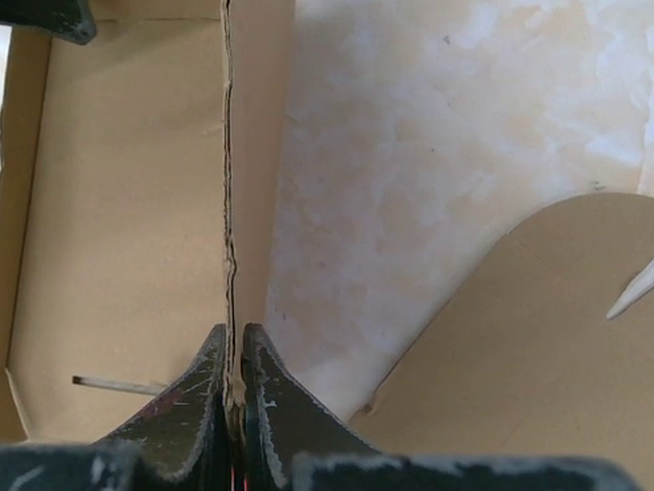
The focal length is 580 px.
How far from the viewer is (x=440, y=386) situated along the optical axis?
27.9 centimetres

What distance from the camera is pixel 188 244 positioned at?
0.29 meters

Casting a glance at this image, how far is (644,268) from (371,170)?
132 mm

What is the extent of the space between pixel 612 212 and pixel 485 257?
6.0 cm

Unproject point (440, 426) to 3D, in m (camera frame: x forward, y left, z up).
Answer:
(0.277, -0.053, -0.085)

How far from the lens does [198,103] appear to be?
0.30 m

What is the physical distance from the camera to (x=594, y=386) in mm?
277

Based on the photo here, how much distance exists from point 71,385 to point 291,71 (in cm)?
19.9

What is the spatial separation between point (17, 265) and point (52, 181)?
0.05m

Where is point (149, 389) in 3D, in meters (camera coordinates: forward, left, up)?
(0.279, 0.089, -0.072)

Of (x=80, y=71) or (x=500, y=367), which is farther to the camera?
(x=80, y=71)

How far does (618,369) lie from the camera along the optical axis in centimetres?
27.8

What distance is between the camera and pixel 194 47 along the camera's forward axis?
0.977 feet

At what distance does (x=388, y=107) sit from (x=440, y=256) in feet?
0.26

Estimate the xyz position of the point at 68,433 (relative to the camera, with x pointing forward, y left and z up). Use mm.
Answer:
(279, 133, -96)

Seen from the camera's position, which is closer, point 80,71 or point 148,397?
point 148,397

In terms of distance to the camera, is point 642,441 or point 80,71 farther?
point 80,71

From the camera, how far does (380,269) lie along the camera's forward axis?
0.942ft

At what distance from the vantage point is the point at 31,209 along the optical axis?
29.4 cm

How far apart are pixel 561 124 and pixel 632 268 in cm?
7.4

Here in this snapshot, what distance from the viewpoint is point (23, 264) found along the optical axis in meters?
0.29
